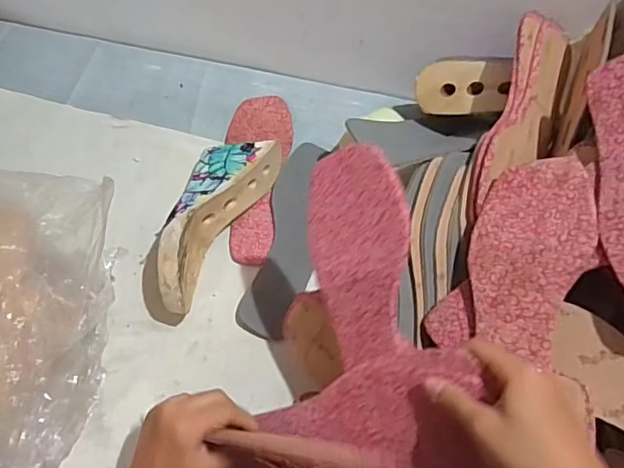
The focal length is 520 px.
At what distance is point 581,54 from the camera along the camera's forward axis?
2.032ft

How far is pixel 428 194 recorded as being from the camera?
53.8 cm

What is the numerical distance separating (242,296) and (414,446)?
24.2cm

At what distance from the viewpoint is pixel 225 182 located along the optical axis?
573 millimetres

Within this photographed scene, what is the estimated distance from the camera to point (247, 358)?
55.5 centimetres

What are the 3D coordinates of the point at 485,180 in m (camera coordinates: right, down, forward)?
(0.153, -0.050, 0.522)

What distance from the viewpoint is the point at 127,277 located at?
575 millimetres

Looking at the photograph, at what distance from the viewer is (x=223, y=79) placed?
0.717 metres

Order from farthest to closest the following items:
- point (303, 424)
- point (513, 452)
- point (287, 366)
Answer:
1. point (287, 366)
2. point (303, 424)
3. point (513, 452)

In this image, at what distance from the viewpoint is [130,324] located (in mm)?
554

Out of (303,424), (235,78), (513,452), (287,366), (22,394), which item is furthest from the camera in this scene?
(235,78)

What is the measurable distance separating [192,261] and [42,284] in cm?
17.3

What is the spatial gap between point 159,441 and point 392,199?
0.259 meters

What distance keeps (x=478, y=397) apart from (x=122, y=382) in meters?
0.338

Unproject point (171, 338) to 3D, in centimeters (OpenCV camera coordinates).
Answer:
(-15.7, 11.5, 55.7)

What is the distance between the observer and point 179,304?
0.521 meters

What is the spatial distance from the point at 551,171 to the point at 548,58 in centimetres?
16.8

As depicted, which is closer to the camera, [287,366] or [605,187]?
[605,187]

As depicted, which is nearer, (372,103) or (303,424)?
(303,424)

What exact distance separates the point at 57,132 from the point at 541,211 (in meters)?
0.568

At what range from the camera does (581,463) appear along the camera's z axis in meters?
0.351

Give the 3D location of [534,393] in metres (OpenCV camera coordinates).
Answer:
(0.135, 0.100, 0.369)
